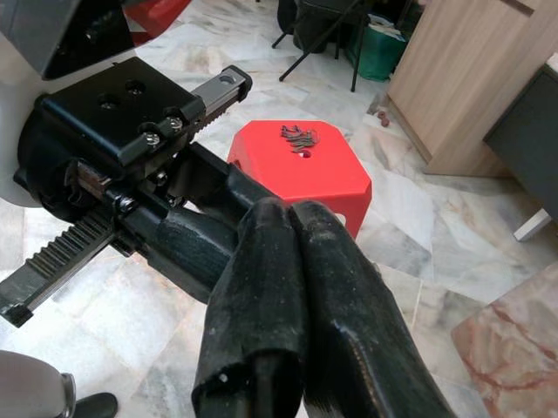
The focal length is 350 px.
Can you measure the surface at (509,21) to the surface at (160,203)?
about 1.486 m
Please determine whether the surface at (547,364) is closer to the camera than the surface at (128,44). True or false?
false
Of the surface at (131,315) and the surface at (178,185), which sits deeper in the scene?
the surface at (131,315)
How far off is the surface at (160,203) from whoever took this picture?
about 0.107 m
